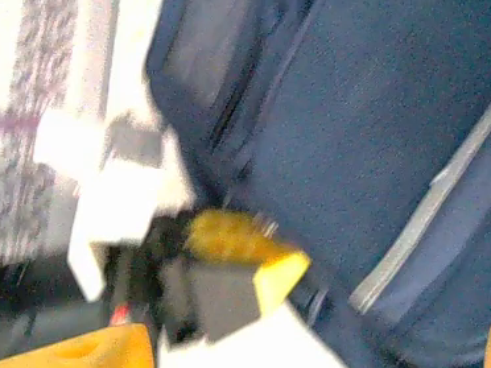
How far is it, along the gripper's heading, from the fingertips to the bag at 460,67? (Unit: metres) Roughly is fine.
0.12 m.

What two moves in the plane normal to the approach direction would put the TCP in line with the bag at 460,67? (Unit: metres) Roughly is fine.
Right 0.05 m and up 0.02 m.

